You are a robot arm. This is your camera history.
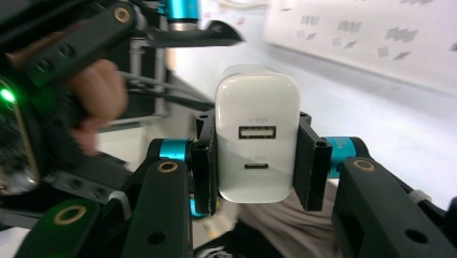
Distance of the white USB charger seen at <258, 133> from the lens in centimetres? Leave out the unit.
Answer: 9.2
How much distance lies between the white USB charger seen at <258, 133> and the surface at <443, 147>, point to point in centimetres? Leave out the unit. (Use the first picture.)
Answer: 18.9
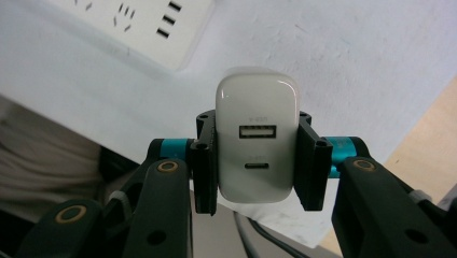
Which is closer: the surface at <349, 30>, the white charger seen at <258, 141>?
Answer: white charger seen at <258, 141>
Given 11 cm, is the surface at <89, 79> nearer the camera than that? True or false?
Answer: False
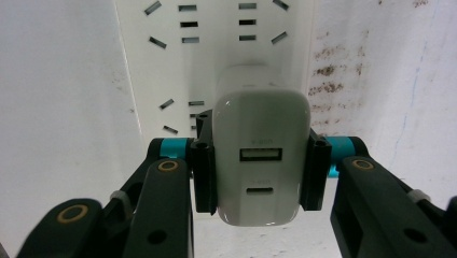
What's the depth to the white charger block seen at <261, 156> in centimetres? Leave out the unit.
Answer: 8.1
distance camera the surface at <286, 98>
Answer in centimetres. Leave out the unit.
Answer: 7.2
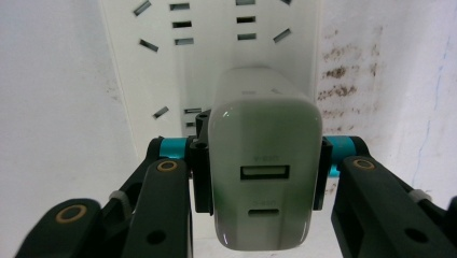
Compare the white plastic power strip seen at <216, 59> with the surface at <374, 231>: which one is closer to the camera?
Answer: surface at <374, 231>
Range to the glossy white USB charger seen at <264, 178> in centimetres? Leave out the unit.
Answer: 6.5
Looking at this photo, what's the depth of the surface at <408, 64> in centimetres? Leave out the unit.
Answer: 12.8
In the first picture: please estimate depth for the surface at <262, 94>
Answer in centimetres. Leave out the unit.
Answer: 8.7
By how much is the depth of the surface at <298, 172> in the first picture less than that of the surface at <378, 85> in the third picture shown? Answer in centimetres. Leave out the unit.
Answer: 5.3
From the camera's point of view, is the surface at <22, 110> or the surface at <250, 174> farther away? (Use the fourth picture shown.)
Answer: surface at <22, 110>
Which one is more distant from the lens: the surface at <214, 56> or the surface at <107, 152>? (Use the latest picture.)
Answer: surface at <107, 152>
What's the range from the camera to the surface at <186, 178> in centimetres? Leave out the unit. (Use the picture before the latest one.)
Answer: 6.9
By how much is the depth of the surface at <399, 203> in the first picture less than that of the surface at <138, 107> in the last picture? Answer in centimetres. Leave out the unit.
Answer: 4.6
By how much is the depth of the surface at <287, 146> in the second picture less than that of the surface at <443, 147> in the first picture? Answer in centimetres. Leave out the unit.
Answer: 9.2
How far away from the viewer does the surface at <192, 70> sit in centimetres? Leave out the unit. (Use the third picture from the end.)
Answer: 27.2
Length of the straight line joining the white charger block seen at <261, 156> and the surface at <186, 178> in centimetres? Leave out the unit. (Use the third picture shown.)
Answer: 2.7
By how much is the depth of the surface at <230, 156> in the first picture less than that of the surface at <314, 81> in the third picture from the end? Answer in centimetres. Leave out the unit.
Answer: 17.5
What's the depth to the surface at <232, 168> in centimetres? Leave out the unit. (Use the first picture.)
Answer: 9.7
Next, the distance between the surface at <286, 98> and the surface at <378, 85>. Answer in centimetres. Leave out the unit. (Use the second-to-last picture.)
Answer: 10.9
